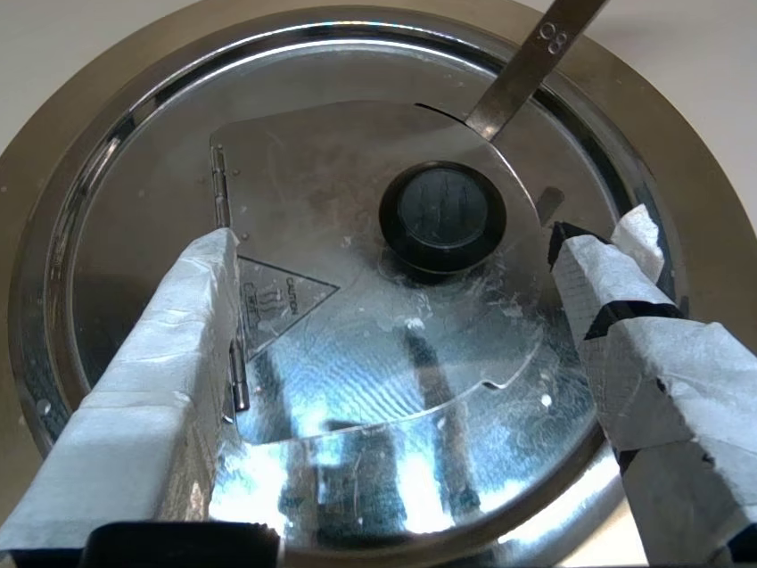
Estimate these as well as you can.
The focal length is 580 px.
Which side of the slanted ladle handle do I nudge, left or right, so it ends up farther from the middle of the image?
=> left
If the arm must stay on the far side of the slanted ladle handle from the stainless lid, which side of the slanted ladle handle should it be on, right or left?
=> right
